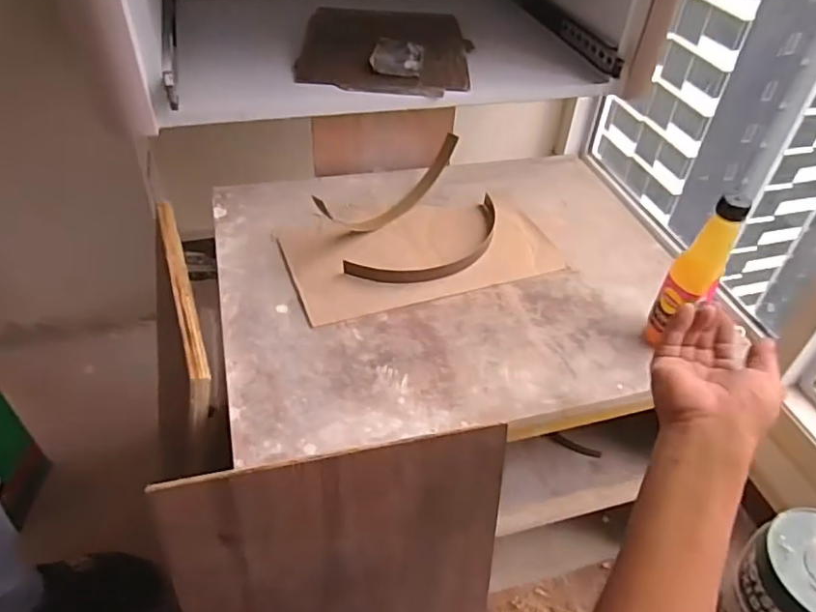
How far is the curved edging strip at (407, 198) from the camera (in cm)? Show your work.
Edges: (316, 207), (458, 140)
Physical size ≈ 22.6 cm
Size in pixels = √((458 − 316)² + (207 − 140)²) = 157 px
Focal length ≈ 600 px
Distance from the camera = focal length × physical size ÷ size in pixels = 600 × 22.6 ÷ 157 = 86.4 cm
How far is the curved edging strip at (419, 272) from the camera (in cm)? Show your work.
Edges: (343, 273), (494, 205)
Physical size ≈ 22.0 cm
Size in pixels = √((494 − 343)² + (273 − 205)²) = 166 px
Distance from the camera = focal length × physical size ÷ size in pixels = 600 × 22.0 ÷ 166 = 79.5 cm
